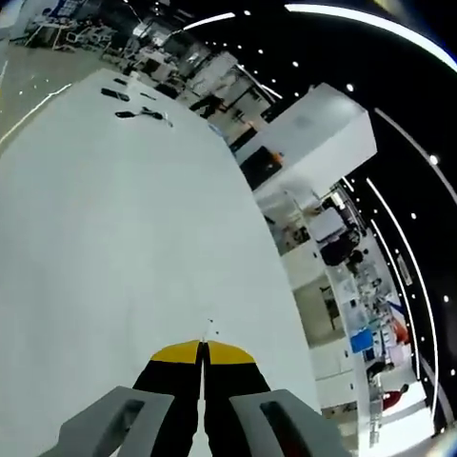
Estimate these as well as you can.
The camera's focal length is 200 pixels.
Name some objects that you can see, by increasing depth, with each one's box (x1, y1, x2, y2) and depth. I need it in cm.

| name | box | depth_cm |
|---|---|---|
| white cabinet | [310, 338, 353, 380] | 162.4 |
| white cabinet | [237, 83, 377, 196] | 213.7 |
| white cabinet | [282, 241, 326, 290] | 231.8 |

